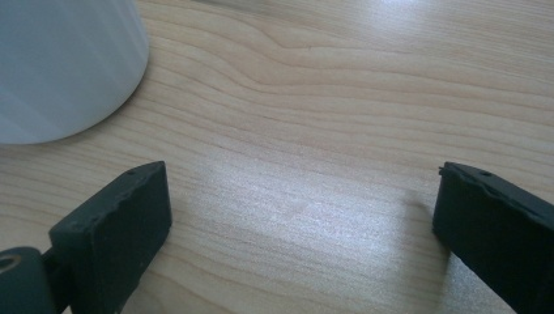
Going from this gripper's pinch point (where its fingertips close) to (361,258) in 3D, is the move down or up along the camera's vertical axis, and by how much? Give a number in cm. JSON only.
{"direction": "down", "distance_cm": 2.7}

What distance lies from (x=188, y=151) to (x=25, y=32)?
0.06 m

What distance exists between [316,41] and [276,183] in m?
0.08

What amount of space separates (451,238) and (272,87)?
8.7cm

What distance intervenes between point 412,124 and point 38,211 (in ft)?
0.48

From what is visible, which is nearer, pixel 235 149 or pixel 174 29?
pixel 235 149

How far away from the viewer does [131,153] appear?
11.0cm

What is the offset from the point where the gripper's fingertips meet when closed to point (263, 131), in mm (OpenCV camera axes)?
(-14, -17, 3)

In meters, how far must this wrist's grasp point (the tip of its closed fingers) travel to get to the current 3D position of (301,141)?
0.01

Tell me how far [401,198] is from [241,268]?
0.202 ft

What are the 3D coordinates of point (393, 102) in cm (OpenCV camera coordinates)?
(5.1, -2.3, 12.2)

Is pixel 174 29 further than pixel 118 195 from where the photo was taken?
Yes

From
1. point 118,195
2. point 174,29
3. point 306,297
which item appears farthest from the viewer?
point 174,29

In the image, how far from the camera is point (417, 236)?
0.316ft

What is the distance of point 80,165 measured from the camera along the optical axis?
10.8 centimetres

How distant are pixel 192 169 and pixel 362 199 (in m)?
0.06

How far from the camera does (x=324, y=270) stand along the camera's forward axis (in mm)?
91

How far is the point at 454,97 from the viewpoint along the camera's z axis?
0.12 m

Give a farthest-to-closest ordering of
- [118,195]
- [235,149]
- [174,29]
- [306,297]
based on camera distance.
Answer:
[174,29]
[235,149]
[306,297]
[118,195]

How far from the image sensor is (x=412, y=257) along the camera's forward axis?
9.3 centimetres

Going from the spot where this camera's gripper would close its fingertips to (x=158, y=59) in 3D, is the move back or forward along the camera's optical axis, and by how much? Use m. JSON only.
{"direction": "forward", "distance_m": 0.021}

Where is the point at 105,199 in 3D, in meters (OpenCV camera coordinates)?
(-0.039, 0.010, 0.064)

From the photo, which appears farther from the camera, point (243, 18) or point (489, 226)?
point (243, 18)

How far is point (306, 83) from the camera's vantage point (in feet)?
0.42

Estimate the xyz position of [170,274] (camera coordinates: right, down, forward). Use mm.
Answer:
(-34, 38, 91)

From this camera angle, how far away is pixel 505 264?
64 mm

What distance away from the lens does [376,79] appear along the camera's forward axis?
128 millimetres
